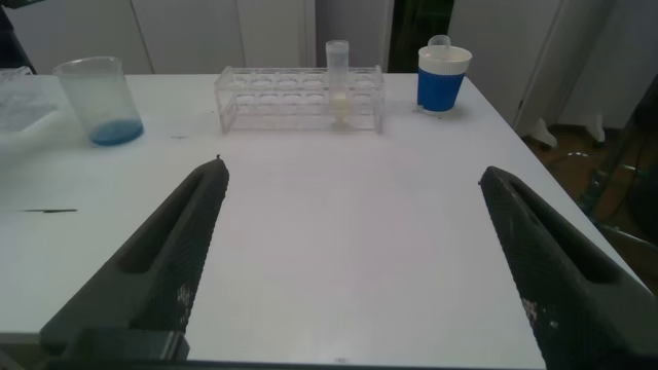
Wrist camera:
**What width must the gripper clear to close on the cup seen at x=444, y=60?**
Probably around 6.6 centimeters.

**Camera distance of the cup seen at x=444, y=60?**
50.1 centimeters, roughly.

